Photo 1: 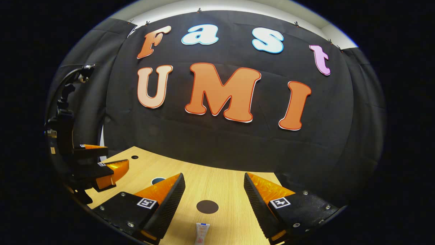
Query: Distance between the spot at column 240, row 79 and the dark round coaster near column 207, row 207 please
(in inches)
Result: Around 26.9 in.
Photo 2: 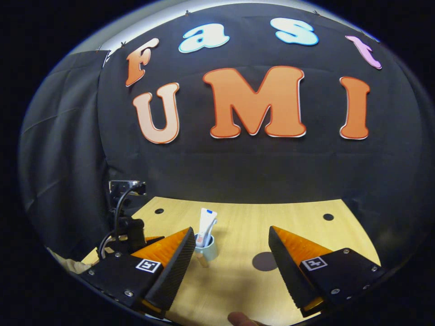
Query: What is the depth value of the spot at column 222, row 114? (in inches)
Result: Around 20.6 in.
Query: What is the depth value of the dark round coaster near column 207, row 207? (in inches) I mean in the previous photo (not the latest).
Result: Around 13.5 in.
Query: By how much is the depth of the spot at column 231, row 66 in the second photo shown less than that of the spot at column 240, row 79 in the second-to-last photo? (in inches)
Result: 5.2 in.
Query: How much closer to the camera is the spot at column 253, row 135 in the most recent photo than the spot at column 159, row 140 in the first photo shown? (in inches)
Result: 7.5 in.
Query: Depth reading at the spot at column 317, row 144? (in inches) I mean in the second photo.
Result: Around 17.7 in.
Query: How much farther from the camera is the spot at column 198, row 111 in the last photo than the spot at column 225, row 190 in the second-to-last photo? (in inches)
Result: 3.1 in.
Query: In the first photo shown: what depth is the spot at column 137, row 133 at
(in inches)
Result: Around 28.2 in.
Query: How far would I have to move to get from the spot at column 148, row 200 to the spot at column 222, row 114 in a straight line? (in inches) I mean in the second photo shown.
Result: Around 27.6 in.
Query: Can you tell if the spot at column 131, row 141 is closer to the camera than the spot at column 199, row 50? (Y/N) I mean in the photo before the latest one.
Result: N.
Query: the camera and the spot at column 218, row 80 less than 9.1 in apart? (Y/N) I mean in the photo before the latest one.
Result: N.
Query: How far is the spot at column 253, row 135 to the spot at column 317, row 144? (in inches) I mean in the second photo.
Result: Around 9.9 in.
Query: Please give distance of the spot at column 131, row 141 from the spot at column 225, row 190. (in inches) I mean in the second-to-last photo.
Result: Around 29.6 in.
